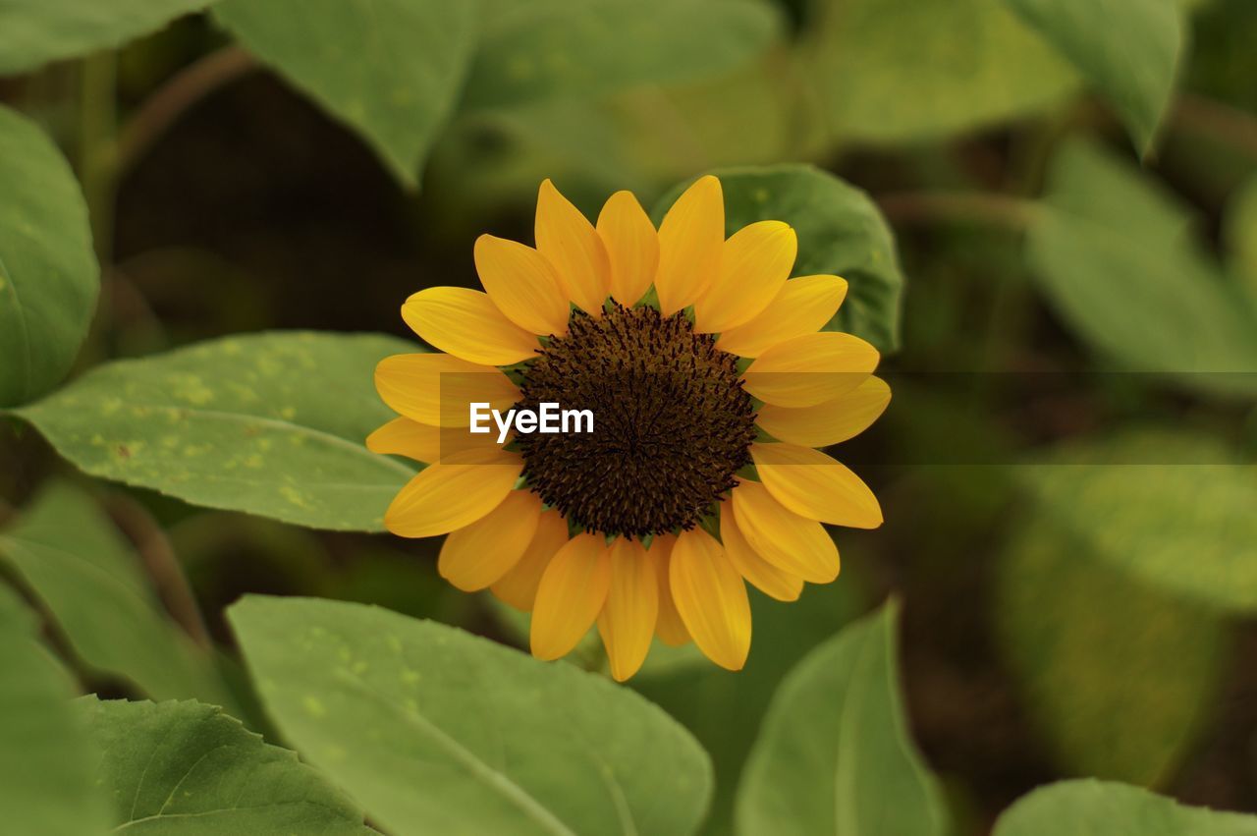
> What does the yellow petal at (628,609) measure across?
0.013m.
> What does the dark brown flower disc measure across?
0.055m.
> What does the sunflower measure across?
0.119m.
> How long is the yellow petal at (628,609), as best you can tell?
0.031m.
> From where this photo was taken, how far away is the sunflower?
0.411m.
